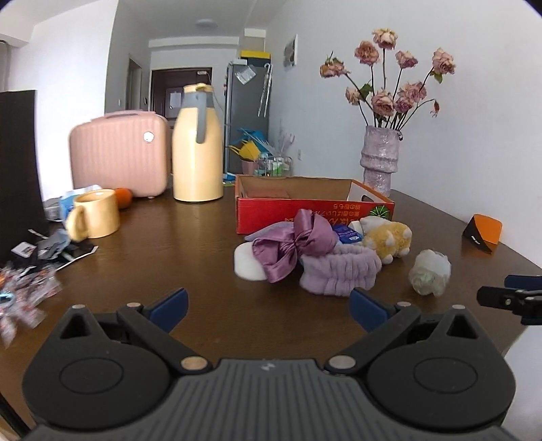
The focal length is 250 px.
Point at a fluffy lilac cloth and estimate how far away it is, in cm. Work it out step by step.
Position in the image: (351, 267)
Edges: (340, 296), (341, 243)
Size in the image = √((341 - 340)² + (296 - 243)²) = 53 px
Actual size ≈ 6.9 cm
Depth = focal length · actual size / size in the image = 250 · 6.9 / 53 = 32.5 cm
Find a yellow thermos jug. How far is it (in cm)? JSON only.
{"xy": [196, 141], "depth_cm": 58.3}
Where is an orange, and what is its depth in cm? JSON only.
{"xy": [123, 195], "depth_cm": 56.8}
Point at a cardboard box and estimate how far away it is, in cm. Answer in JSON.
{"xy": [266, 201], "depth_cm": 45.6}
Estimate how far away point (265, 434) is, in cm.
3.5
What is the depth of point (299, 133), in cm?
211.2
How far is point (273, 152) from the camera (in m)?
2.58
